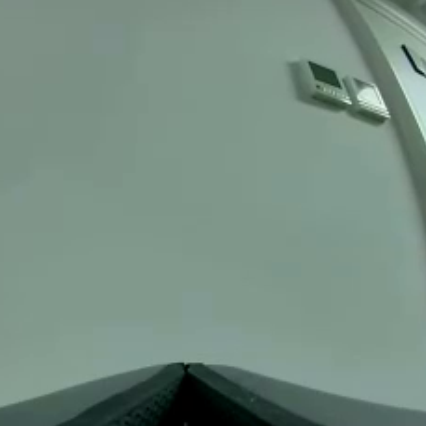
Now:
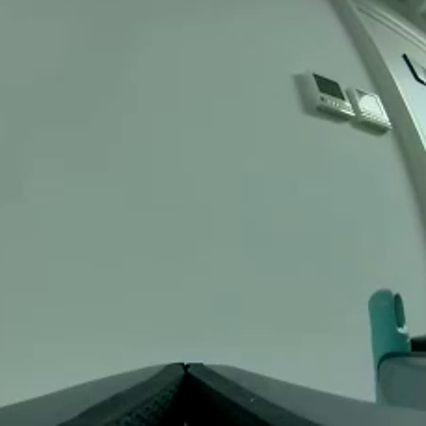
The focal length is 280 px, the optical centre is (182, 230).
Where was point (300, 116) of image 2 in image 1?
[295, 104]
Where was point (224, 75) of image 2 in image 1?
[216, 63]
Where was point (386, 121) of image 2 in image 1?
[384, 111]
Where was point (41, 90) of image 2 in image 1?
[27, 80]
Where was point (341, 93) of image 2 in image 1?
[337, 82]
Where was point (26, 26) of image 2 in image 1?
[14, 18]
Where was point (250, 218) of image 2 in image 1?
[242, 209]
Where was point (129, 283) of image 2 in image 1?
[114, 277]
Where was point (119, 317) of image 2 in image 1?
[104, 312]
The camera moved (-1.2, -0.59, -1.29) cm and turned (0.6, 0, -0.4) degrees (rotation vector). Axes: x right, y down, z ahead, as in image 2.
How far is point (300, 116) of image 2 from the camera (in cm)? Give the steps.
Match in image 1: (295, 104)
Lens distortion: too large to triangulate
Depth ~ 41.7 cm
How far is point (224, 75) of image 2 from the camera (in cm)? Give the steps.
Match in image 1: (216, 63)
Lens distortion: too large to triangulate
Depth ~ 39.6 cm
